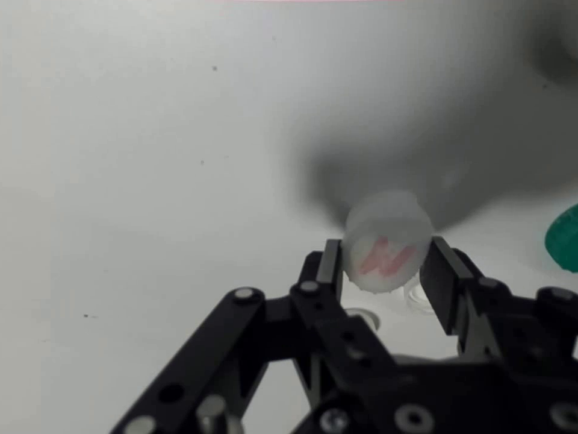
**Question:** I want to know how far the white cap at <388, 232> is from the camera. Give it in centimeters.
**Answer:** 15.4 centimeters

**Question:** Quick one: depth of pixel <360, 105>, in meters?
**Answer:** 0.146 meters

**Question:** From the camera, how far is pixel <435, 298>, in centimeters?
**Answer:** 16.0 centimeters

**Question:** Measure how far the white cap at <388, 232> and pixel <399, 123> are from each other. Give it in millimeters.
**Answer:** 41 millimeters

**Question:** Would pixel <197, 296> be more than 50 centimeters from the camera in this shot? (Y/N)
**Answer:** N

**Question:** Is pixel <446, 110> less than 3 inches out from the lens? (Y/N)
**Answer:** N

